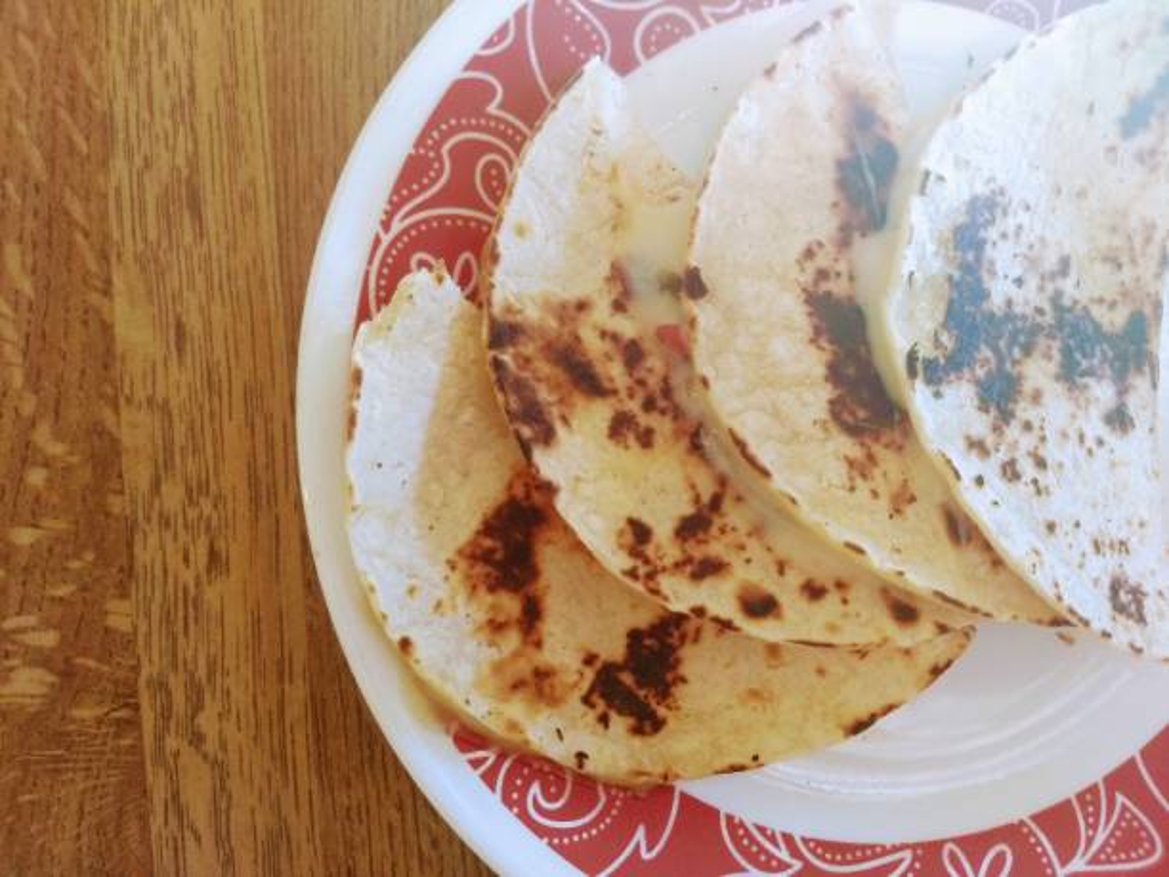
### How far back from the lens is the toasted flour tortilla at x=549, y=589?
around 37.5 cm

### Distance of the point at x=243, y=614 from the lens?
around 39.3 cm

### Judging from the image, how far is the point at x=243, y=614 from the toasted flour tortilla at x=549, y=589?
around 7.9 cm

